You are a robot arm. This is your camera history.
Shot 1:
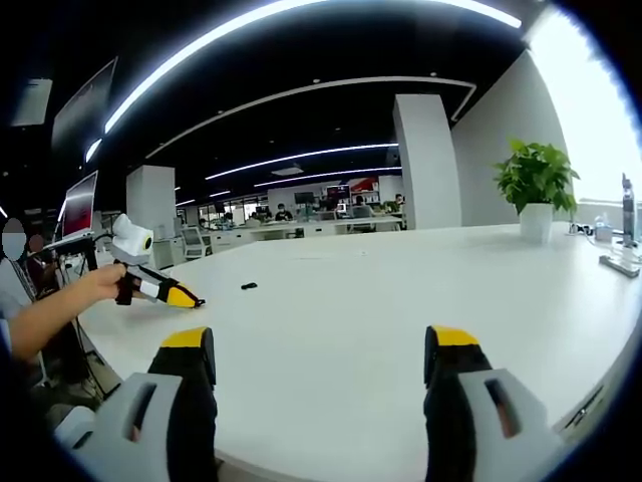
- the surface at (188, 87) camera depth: 1.97m
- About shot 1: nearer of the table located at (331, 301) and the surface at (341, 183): the table located at (331, 301)
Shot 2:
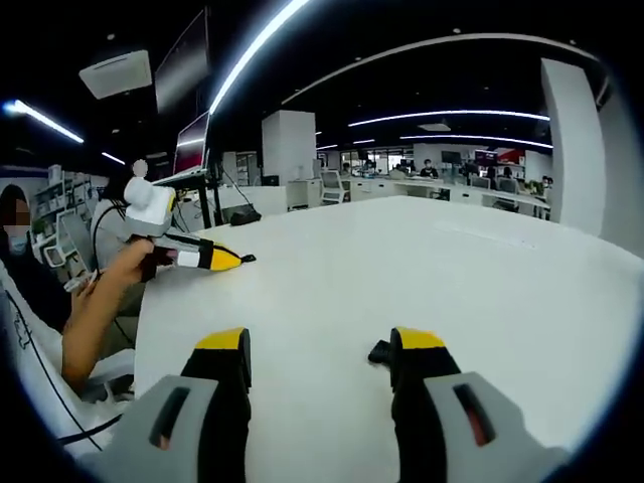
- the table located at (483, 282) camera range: 0.24m
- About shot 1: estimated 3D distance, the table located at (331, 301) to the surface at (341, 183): 4.83m
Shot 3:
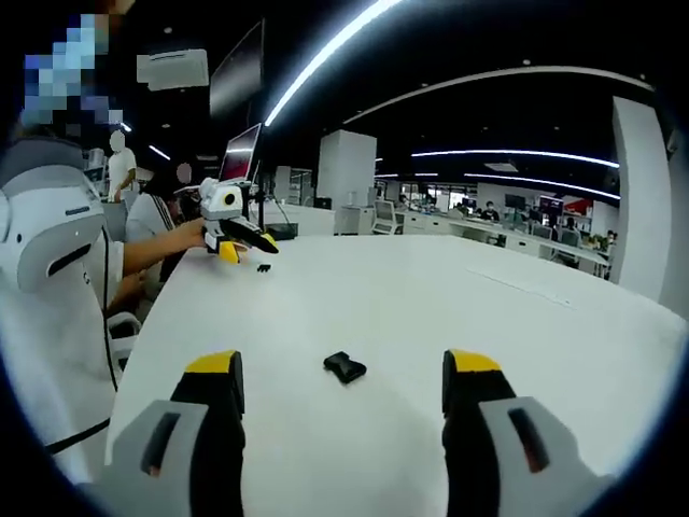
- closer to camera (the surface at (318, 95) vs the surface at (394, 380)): the surface at (394, 380)
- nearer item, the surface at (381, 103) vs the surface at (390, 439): the surface at (390, 439)
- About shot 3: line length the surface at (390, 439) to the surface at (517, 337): 0.23m
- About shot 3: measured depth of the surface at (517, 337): 0.22m
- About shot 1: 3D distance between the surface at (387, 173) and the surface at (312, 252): 4.58m
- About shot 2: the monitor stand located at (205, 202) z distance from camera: 0.91m
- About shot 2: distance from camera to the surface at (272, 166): 4.78m
